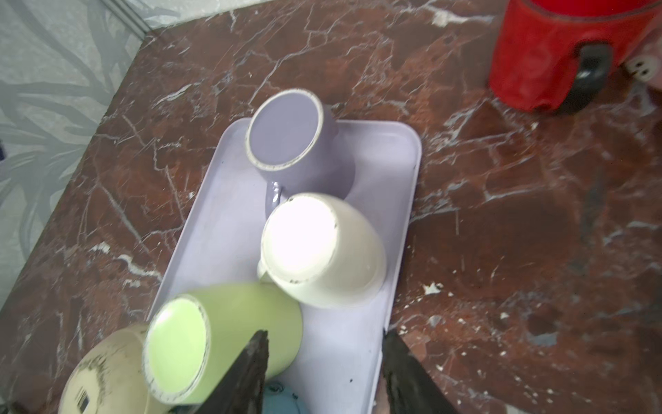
From the camera's view, which side of the lavender ceramic mug at (297, 150) should you push, right or left, to slide it toward the red mug at (564, 42)?
left

In a mirrored copy of the camera image, which side of the pale green ceramic mug at (203, 326) would the white ceramic mug at (322, 256) appear on: right or left?
left

Turn this picture upside down. Is the lavender ceramic mug at (297, 150) then on the left or right of the red mug at (564, 42)?
right

In image coordinates where y increases downward, which object has the bigger y value: the white ceramic mug at (322, 256) or the lavender ceramic mug at (297, 150)?
the white ceramic mug

If someone behind the camera can't find the white ceramic mug at (322, 256), should I say check to the right or left of the pale green ceramic mug at (203, 326)?
right

